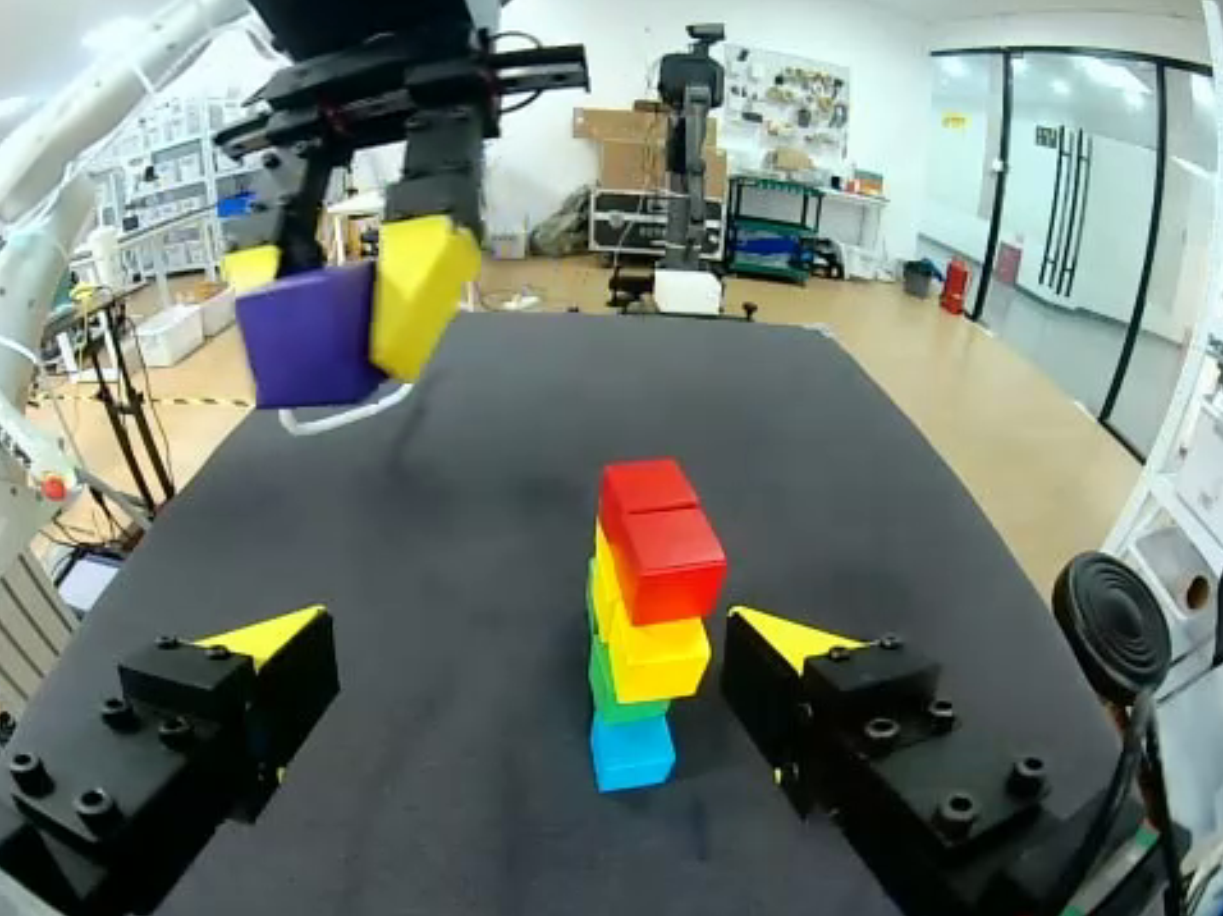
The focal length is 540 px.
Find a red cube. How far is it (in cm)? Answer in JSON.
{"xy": [671, 559], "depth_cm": 17.2}
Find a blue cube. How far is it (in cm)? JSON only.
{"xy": [630, 750], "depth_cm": 19.3}
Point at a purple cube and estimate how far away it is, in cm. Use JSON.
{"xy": [308, 323], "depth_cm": 11.0}
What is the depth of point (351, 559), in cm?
32.6
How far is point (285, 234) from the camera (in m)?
0.13
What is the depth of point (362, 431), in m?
0.46
